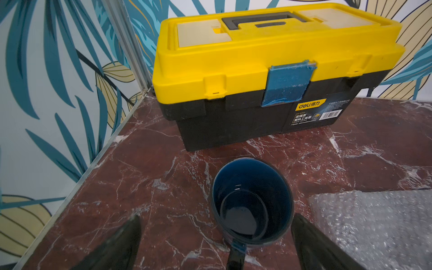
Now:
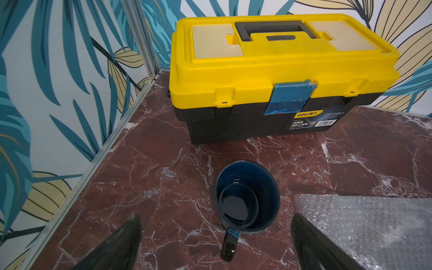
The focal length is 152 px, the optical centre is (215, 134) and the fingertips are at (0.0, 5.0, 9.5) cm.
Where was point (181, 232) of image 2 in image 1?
[176, 256]
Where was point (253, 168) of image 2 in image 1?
[256, 165]
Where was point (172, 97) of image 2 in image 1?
[157, 90]
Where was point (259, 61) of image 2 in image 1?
[249, 42]
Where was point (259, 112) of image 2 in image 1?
[256, 104]
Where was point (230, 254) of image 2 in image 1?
out of view
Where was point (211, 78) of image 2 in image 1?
[198, 65]
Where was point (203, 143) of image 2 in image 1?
[199, 149]
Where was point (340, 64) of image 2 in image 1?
[338, 40]
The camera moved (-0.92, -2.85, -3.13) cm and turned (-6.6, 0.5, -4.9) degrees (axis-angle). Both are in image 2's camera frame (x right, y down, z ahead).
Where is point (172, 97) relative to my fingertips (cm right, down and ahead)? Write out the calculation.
Match in image 1: (157, 90)
Lens distortion: small
With the camera's turn undone = (157, 90) rotated by (6.6, -0.5, 4.9) degrees = (158, 65)
Parallax in y = 65 - 97 = -32 px
Pixels from centre = 65 - 134 = -69 px
Depth = (focal length × move down - pixels from centre × move ahead) / parallax = (152 × (-2.85) - (-69) × (-3.13)) / (-32) = (-433.2 - 215.97) / (-32) = -649.17 / (-32) = 20.3 cm
Right of the camera ≈ -5.7 cm
Down from the camera ≈ -4.7 cm
From the fingertips = (right, down, depth) - fingertips = (-5.7, -4.7, 20.3) - (0.0, 5.0, 9.5) = (-5.7, -9.7, 10.8) cm
Between the fingers? no
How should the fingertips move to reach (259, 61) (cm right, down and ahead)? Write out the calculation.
Match in image 1: (249, 42)
Lens distortion: small
With the camera's turn undone = (249, 42) rotated by (6.6, -0.5, 4.9) degrees = (259, 20)
Parallax in y = 20 - 61 = -41 px
Pixels from centre = 20 - 134 = -114 px
Depth = (focal length × move down - pixels from centre × move ahead) / parallax = (152 × (-2.85) - (-114) × (-3.13)) / (-41) = (-433.2 - 356.82) / (-41) = -790.02 / (-41) = 19.3 cm
Right of the camera ≈ 5.6 cm
Down from the camera ≈ -8.8 cm
From the fingertips = (right, down, depth) - fingertips = (5.6, -8.8, 19.3) - (0.0, 5.0, 9.5) = (5.6, -13.8, 9.8) cm
Between the fingers? no
